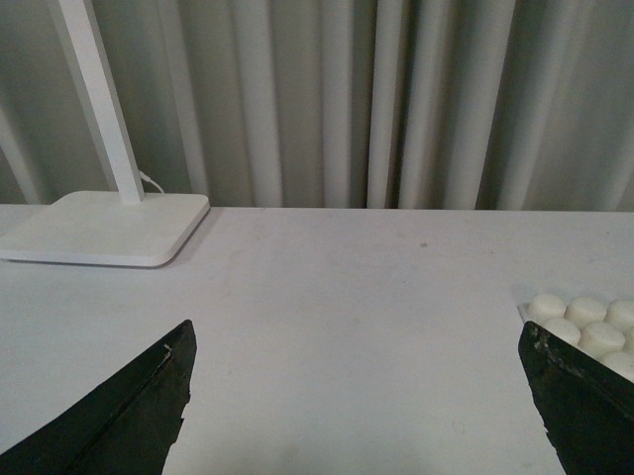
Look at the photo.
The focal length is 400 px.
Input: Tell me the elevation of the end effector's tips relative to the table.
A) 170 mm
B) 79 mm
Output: A
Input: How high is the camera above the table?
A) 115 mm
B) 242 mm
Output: B
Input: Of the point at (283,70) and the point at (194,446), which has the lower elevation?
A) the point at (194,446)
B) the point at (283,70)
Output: A
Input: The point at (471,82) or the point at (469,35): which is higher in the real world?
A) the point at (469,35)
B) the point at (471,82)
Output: A
